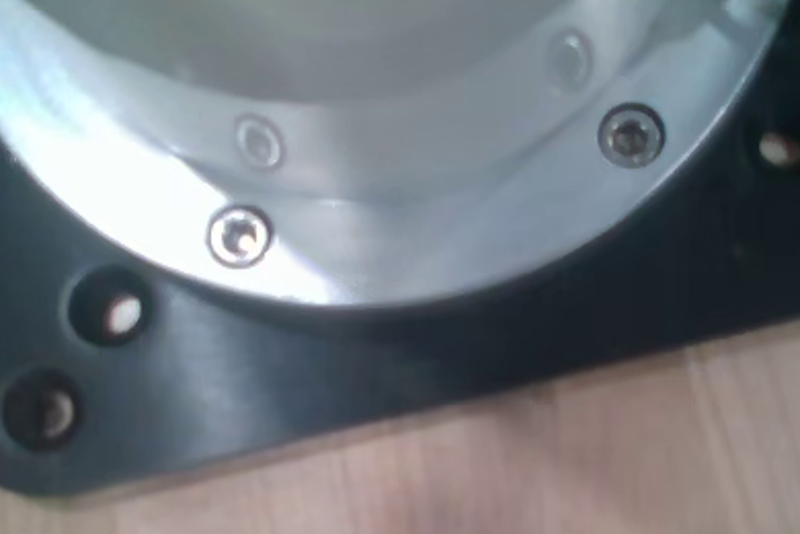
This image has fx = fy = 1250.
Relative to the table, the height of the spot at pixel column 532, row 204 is 16 millimeters.
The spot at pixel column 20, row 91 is 16 millimeters above the table.
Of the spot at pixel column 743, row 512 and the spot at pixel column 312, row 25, the spot at pixel column 743, row 512 is lower.
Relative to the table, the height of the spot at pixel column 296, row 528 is 0 millimeters.
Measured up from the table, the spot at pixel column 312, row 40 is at 55 millimeters.
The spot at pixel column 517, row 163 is 16 millimeters above the table.
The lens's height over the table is 175 millimeters.
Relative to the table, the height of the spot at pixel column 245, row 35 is 58 millimeters.
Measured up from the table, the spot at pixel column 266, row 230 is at 16 millimeters.
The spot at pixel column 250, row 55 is 53 millimeters above the table.
